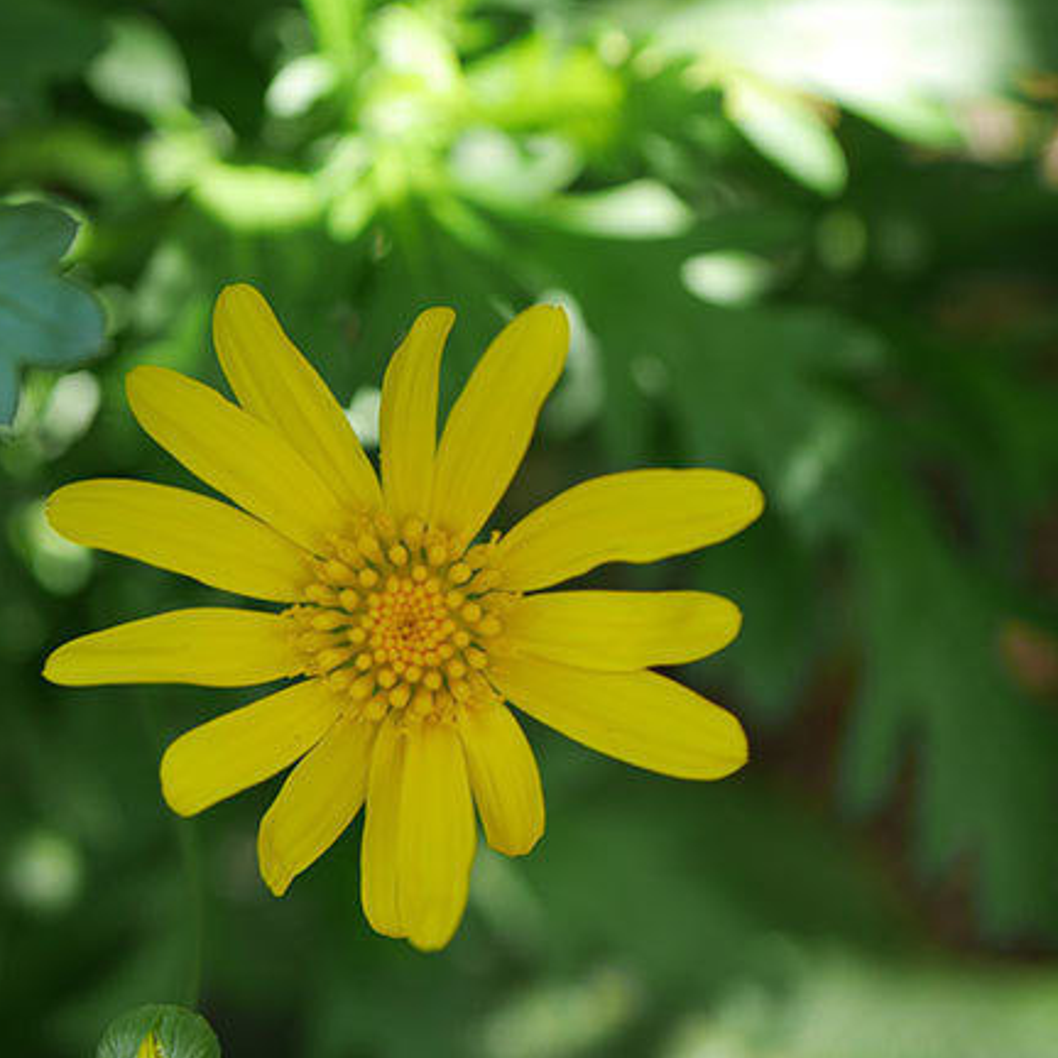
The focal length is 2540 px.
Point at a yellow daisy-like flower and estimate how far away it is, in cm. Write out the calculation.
Location: (402, 606)
Endpoints: (74, 483), (745, 748)
Size in pixels = sqrt((745 - 74)^2 + (748 - 483)^2) = 721 px
Physical size: about 5.0 cm
Depth = focal length * physical size / size in pixels = 2540 * 5.0 / 721 = 17.6 cm
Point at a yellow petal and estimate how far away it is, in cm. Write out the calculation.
Location: (628, 716)
Endpoints: (491, 672), (748, 755)
Size in pixels = sqrt((748 - 491)^2 + (755 - 672)^2) = 270 px
Physical size: about 1.8 cm
Depth = focal length * physical size / size in pixels = 2540 * 1.8 / 270 = 16.9 cm
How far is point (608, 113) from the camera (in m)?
0.222
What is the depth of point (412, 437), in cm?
17.6
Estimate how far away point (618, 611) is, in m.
0.173
